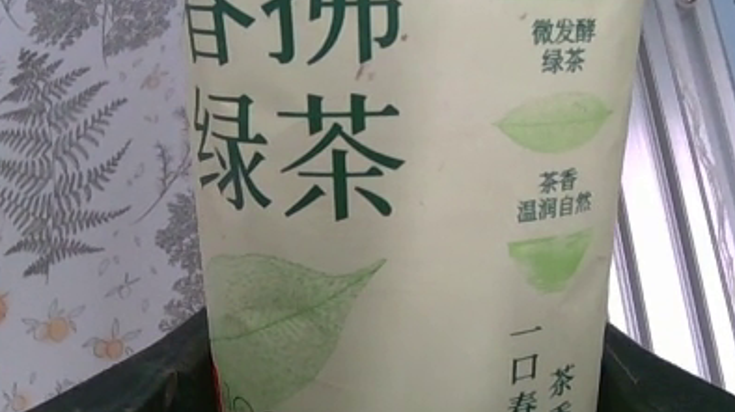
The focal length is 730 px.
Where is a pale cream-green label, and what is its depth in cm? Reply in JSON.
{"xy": [405, 233], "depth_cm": 7.8}
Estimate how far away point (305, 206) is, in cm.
7.8
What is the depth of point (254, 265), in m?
0.084
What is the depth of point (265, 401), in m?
0.090
